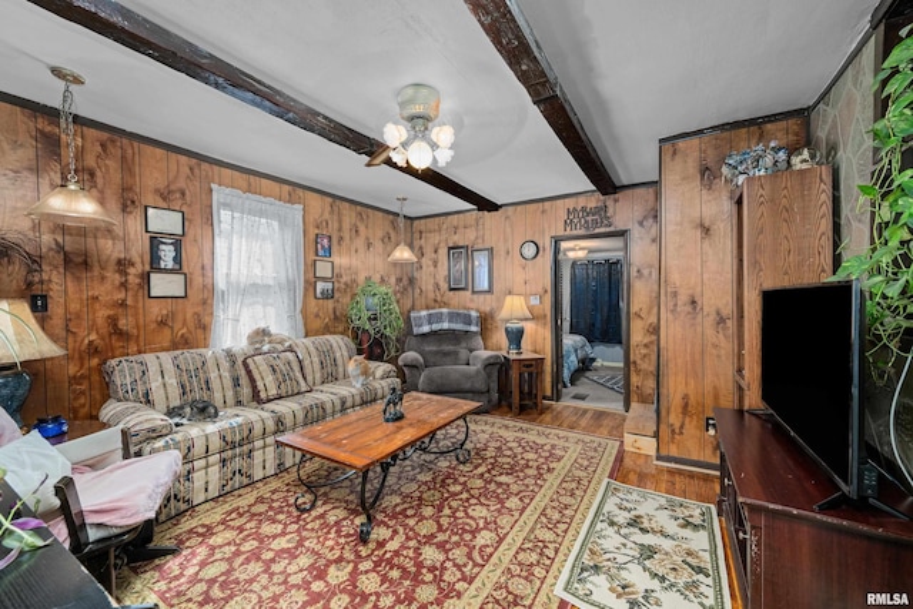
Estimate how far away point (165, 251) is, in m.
2.947
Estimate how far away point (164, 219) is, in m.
2.938
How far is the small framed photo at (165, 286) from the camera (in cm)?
296.4
